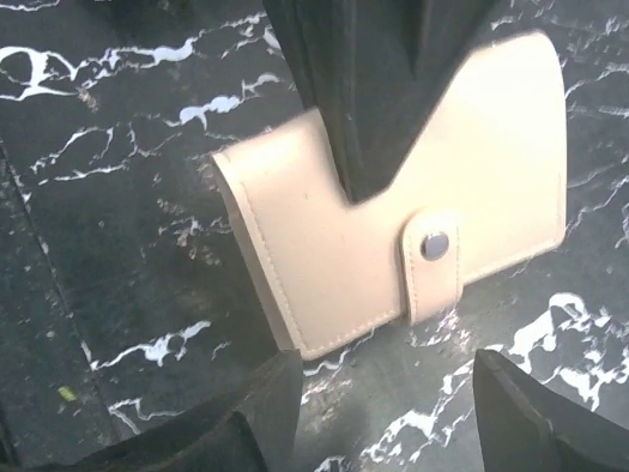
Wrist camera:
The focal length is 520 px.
[request] The loaded holder @ column 280, row 252 sideways from the fingers: how far?
[reply] Left: 2.2 cm.
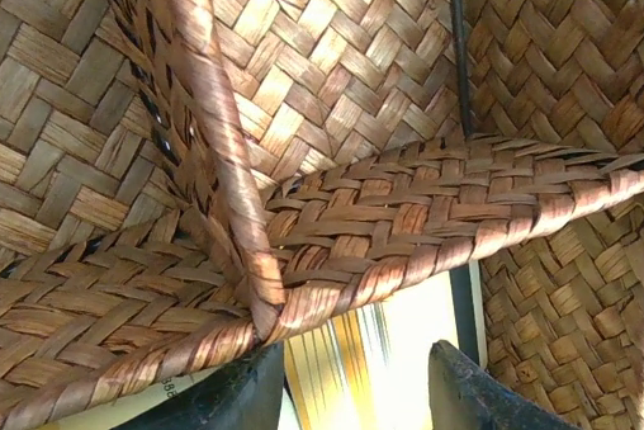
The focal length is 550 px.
[request] The brown woven tray @ column 341, row 79 sideways from the fingers: how far?
[reply] Left: 0.3 cm.
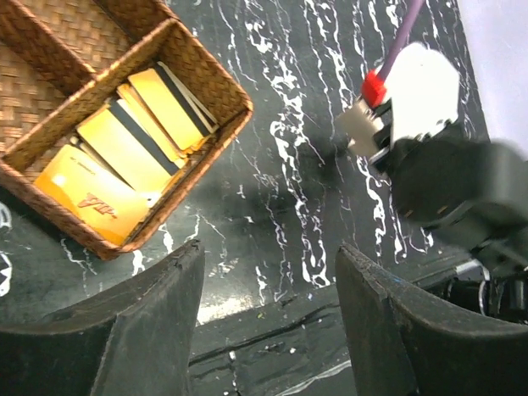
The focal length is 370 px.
[request] The thin orange-gold plastic credit cards @ column 125, row 144 sideways from the fingers: how far?
[reply] Left: 13.8 cm.
